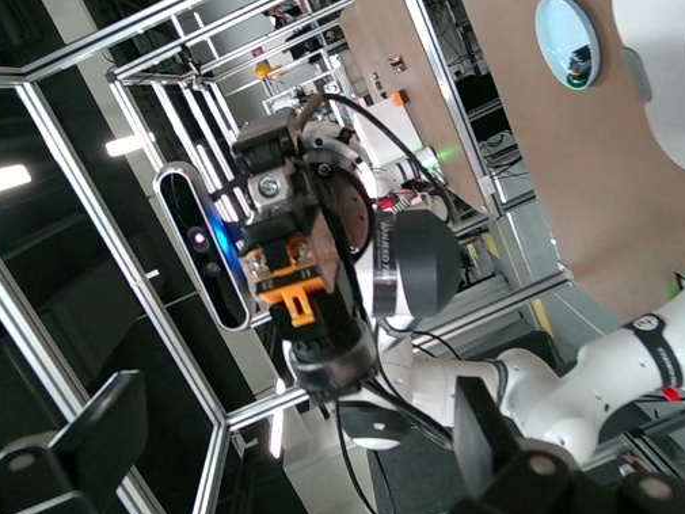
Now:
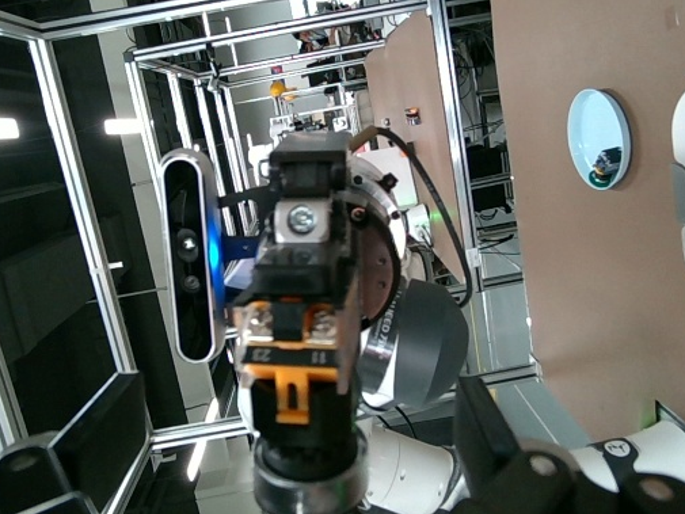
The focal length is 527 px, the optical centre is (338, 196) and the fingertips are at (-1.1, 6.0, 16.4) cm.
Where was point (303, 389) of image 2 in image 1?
[303, 299]
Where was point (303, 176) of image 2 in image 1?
[261, 155]
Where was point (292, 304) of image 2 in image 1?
[276, 243]
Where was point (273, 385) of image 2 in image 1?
[283, 304]
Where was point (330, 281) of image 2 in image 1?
[298, 220]
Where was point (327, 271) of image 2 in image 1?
[294, 214]
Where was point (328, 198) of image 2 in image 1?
[286, 164]
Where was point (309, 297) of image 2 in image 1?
[287, 235]
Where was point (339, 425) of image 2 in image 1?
[337, 315]
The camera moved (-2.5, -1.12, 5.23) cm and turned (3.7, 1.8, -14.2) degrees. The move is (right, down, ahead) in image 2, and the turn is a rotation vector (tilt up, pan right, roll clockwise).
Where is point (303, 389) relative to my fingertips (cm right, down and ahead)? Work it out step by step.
Same point in image 1: (303, 299)
Lens distortion: small
Corrected for the turn = (303, 299) rotated by (-3.7, -1.8, 14.2) degrees = (257, 321)
Parallax in y = 321 - 389 = -68 px
Pixels from centre = 321 - 196 = 125 px
Depth = (focal length × move down - pixels from centre × move ahead) / parallax = (527 × (-1.12) - 125 × 5.23) / (-68) = (-590.24 - 653.75) / (-68) = -1243.99 / (-68) = 18.3 cm
Right of the camera = (x - centre x) × depth / focal length = (303 - 338) × 18.3 / 527 = -1.2 cm
Down from the camera = (y - centre y) × depth / focal length = (389 - 196) × 18.3 / 527 = 6.7 cm
Offset = (right, down, depth) - fingertips = (-1.2, 6.7, 18.3) - (-1.1, 6.0, 16.4) = (-0.1, 0.7, 1.9) cm
If I closed now, would that point be between the fingertips? no
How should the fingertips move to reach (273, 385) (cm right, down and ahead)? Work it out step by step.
Same point in image 1: (283, 304)
Lens distortion: small
Corrected for the turn = (283, 304) rotated by (-3.7, -1.8, 14.2) degrees = (236, 321)
Parallax in y = 321 - 385 = -64 px
Pixels from centre = 321 - 196 = 125 px
Depth = (focal length × move down - pixels from centre × move ahead) / parallax = (527 × (-1.12) - 125 × 5.23) / (-64) = (-590.24 - 653.75) / (-64) = -1243.99 / (-64) = 19.4 cm
Right of the camera = (x - centre x) × depth / focal length = (273 - 338) × 19.4 / 527 = -2.4 cm
Down from the camera = (y - centre y) × depth / focal length = (385 - 196) × 19.4 / 527 = 7.0 cm
Offset = (right, down, depth) - fingertips = (-2.4, 7.0, 19.4) - (-1.1, 6.0, 16.4) = (-1.3, 1.0, 3.0) cm
If I closed now, would that point be between the fingertips? no
